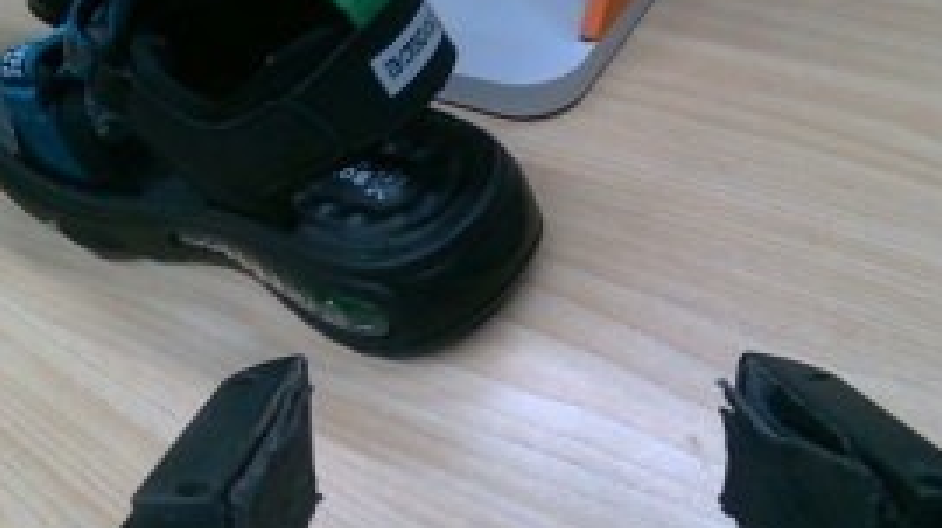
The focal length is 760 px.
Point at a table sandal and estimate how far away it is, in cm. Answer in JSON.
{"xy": [208, 127], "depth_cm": 17.5}
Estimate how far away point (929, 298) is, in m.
0.20
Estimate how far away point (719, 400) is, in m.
0.19
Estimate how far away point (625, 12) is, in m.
0.27
